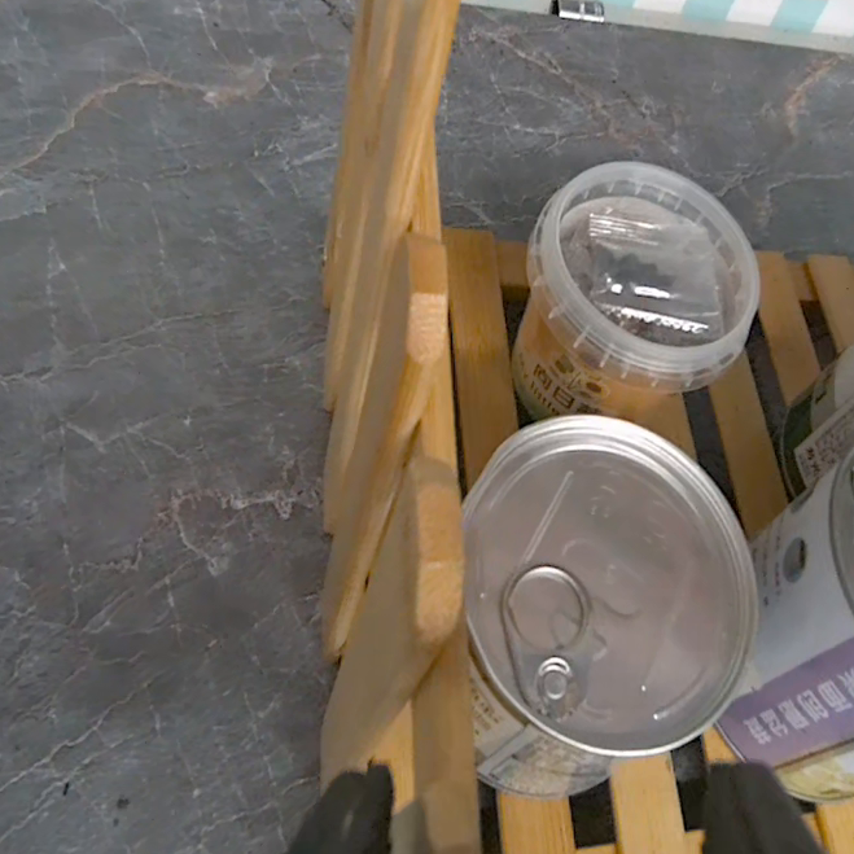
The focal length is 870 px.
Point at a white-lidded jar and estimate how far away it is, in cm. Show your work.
Location: (640, 259)
Opposite edges: (530, 290), (758, 290)
Apparent size = 758 − 530 = 228 px
Actual size ≈ 6.9 cm
Distance from the camera = focal length × actual size ÷ apparent size = 870 × 6.9 ÷ 228 = 26.3 cm
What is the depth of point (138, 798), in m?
0.223
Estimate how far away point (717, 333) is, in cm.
25.1
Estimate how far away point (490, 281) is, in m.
0.316
